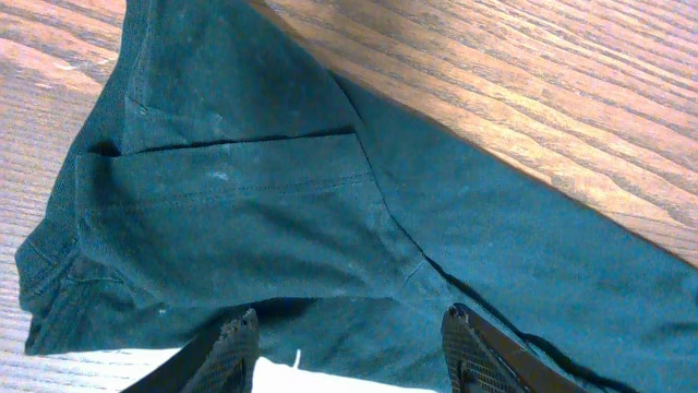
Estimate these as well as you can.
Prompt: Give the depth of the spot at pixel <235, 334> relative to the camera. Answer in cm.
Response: It's 7.9cm away.

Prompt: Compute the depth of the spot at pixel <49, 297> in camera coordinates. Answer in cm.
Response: It's 16.6cm away.

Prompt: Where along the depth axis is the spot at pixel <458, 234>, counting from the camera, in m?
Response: It's about 0.208m away.

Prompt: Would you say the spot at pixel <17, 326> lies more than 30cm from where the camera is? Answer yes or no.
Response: No

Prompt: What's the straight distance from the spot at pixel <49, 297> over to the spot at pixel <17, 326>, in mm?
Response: I get 26mm.

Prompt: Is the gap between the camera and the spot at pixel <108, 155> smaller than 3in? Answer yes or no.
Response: No

